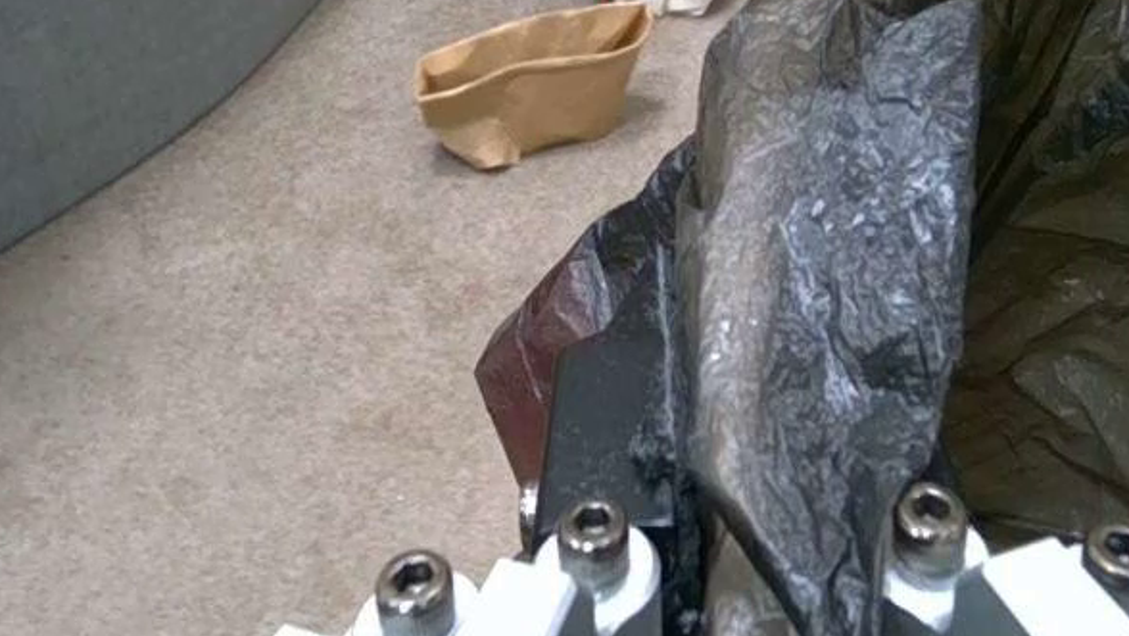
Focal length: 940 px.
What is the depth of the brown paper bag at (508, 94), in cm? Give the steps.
Real span ≈ 17.4 cm
Edge pixels: (422, 122), (642, 52)
Apparent span = sqrt((642 - 422)^2 + (122 - 52)^2) = 231 px
Distance from the camera = focal length * real span / apparent span = 940 * 17.4 / 231 = 70.8 cm
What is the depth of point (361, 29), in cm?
83.7
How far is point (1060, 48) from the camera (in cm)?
17.8
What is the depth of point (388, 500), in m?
0.536
